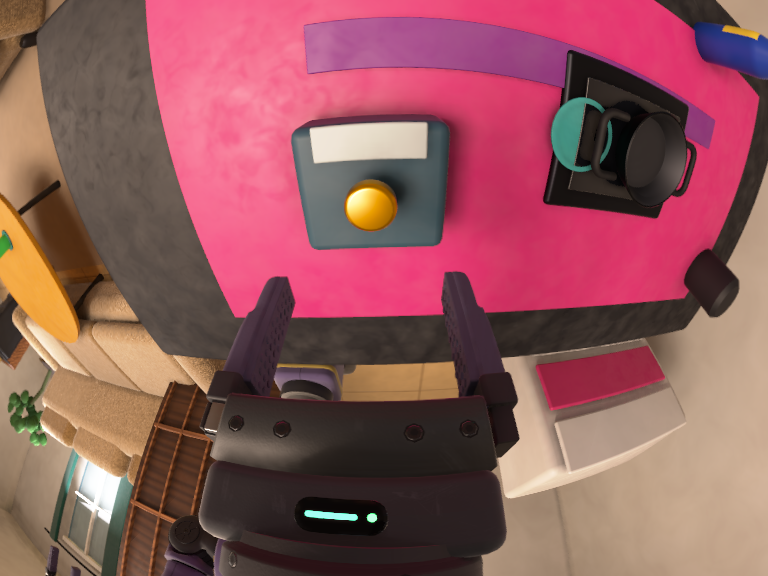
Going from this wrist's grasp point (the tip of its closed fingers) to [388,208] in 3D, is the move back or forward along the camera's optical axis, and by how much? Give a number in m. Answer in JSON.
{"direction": "forward", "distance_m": 0.077}

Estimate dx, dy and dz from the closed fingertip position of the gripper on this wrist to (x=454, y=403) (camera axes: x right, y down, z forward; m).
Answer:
(0.025, 0.028, -0.064)

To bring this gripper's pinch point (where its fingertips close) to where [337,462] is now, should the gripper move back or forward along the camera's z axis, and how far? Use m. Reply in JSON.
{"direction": "back", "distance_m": 0.075}

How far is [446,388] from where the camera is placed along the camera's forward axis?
204.8 centimetres

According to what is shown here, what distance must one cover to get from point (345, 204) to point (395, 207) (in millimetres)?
37

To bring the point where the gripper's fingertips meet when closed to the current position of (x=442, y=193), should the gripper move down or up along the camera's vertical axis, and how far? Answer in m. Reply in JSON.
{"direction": "up", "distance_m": 0.080}

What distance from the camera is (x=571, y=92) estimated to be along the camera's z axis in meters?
0.197

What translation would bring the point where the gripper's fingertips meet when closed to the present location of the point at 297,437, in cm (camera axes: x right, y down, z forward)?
(-1.2, 3.5, -7.0)

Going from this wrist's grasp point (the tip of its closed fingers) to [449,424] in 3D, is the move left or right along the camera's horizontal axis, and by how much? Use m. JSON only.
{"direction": "right", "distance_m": 0.024}

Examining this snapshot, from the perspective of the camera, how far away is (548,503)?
1865mm

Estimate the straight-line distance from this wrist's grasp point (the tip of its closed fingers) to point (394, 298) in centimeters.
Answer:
25.6

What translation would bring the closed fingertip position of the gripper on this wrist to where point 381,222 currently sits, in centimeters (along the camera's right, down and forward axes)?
(0.6, -4.9, 8.5)

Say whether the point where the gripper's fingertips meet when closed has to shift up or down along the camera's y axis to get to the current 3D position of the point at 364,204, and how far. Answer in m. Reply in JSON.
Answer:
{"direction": "up", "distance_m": 0.061}

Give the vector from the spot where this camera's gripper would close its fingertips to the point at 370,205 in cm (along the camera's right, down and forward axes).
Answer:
(-0.2, -6.0, 7.5)

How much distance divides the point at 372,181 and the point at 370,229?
37 mm

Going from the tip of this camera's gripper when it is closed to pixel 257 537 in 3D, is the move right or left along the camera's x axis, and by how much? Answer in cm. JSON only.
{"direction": "left", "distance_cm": 1.6}

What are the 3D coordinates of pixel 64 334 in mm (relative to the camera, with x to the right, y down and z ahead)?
(-2122, 309, 1059)

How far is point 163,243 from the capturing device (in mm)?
326

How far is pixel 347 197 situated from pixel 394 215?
0.037m

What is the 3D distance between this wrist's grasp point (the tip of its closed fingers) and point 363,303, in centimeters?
26.2
